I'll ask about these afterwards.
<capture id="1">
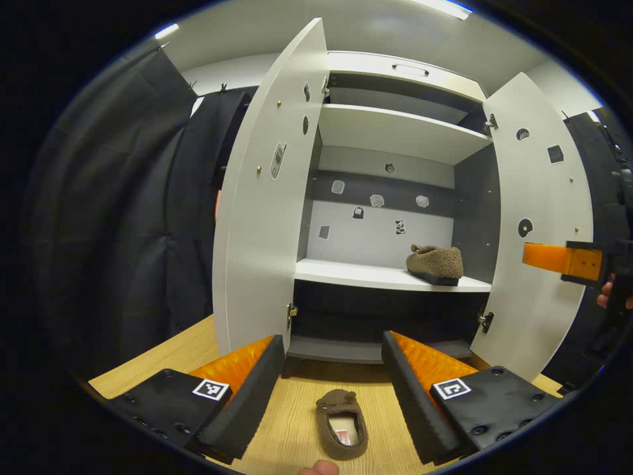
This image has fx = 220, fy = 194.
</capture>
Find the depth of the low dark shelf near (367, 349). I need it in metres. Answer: 0.409 m
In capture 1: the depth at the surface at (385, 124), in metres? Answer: 0.476 m
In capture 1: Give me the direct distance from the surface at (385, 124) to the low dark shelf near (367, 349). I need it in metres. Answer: 0.651 m
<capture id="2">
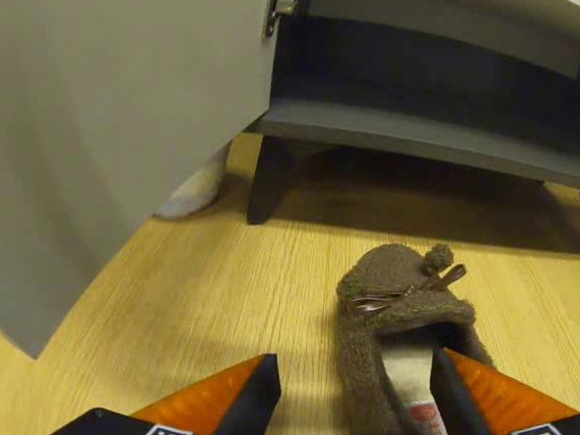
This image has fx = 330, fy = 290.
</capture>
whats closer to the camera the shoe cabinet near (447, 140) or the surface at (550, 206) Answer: the shoe cabinet near (447, 140)
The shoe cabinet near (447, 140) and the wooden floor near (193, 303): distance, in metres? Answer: 0.260 m
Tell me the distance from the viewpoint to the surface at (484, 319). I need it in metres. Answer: 0.240 m
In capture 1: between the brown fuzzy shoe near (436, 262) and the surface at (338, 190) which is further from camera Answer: the surface at (338, 190)
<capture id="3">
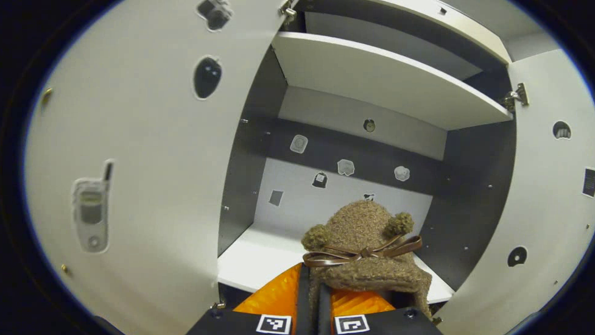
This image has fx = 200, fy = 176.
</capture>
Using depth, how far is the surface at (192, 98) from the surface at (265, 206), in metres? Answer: 0.462 m
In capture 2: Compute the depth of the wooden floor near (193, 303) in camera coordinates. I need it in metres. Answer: 0.256 m
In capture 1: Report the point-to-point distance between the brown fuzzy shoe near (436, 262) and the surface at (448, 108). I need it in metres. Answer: 0.633 m
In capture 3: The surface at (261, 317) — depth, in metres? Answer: 0.058 m
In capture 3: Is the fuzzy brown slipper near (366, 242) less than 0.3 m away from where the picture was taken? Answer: yes
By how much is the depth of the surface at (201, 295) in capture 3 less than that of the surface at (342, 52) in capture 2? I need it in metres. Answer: 0.230 m
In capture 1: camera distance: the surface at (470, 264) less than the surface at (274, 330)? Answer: no
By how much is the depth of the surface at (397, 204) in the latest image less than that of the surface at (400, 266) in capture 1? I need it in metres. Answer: 0.159 m
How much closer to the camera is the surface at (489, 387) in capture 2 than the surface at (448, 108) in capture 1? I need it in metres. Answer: 0.412 m
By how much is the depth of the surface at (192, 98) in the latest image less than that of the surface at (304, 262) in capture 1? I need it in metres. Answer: 0.416 m
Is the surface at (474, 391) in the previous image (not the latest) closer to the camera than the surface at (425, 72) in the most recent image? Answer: yes
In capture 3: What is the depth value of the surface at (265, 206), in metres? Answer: 0.555 m
